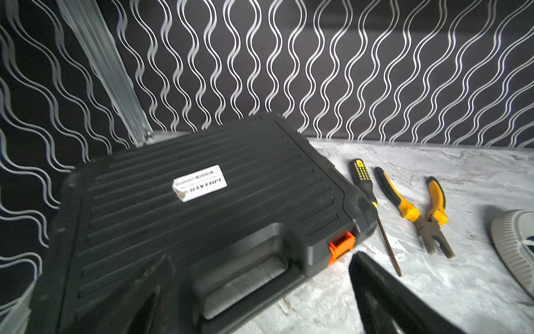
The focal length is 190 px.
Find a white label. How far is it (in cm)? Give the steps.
Position in the image: (199, 182)
Edge pixels: (175, 192), (222, 174)
Apparent size = √((222 - 175)² + (192 - 174)²) = 50 px
Real size ≈ 6.4 cm
Distance = focal length × real size / apparent size = 190 × 6.4 / 50 = 24.3 cm
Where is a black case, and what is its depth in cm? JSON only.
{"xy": [202, 225], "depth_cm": 21.1}
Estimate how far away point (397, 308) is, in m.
0.07
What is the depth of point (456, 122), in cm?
41.2
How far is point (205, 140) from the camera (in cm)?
31.2
